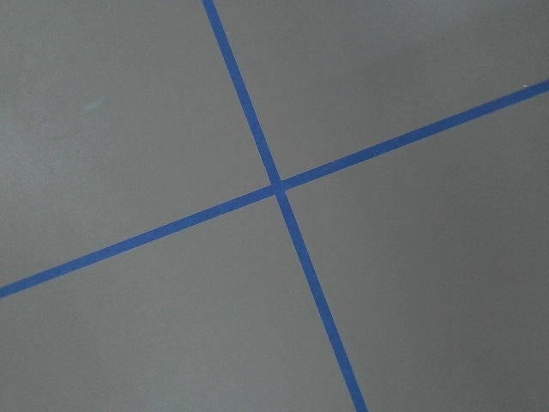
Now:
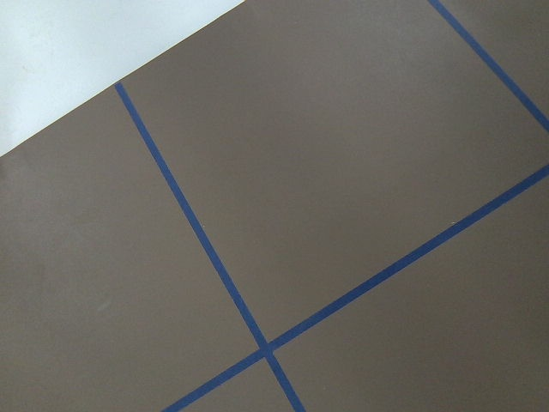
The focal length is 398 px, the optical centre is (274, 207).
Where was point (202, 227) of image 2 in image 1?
[227, 34]
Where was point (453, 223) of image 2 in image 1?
[524, 86]
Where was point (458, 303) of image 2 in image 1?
[505, 176]
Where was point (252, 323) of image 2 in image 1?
[268, 155]
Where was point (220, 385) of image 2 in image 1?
[219, 216]
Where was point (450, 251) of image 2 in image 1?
[513, 118]
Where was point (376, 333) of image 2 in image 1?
[406, 191]
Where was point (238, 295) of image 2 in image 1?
[257, 122]
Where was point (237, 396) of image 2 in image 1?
[236, 230]
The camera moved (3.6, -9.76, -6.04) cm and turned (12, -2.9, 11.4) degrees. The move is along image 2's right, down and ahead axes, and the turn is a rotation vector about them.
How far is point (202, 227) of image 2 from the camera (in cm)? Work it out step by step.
In image 1: (227, 34)
Lens distortion: small
Corrected for the turn = (227, 34) rotated by (-12, 2.9, -11.4) degrees = (226, 136)
Disparity in y = 136 - 227 = -91 px
Pixels from centre = 136 - 207 = -71 px
Depth = (focal length * move down - pixels from centre * move ahead) / disparity = (398 * (-9.76) - (-71) * (-6.04)) / (-91) = (-3884.48 - 428.84) / (-91) = -4313.32 / (-91) = 47.4 cm
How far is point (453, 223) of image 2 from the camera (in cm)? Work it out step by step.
In image 1: (524, 86)
Lens distortion: small
Corrected for the turn = (524, 86) rotated by (-12, 2.9, -11.4) degrees = (518, 123)
Disparity in y = 123 - 223 = -100 px
Pixels from centre = 123 - 207 = -84 px
Depth = (focal length * move down - pixels from centre * move ahead) / disparity = (398 * (-9.76) - (-84) * (-6.04)) / (-100) = (-3884.48 - 507.36) / (-100) = -4391.84 / (-100) = 43.9 cm
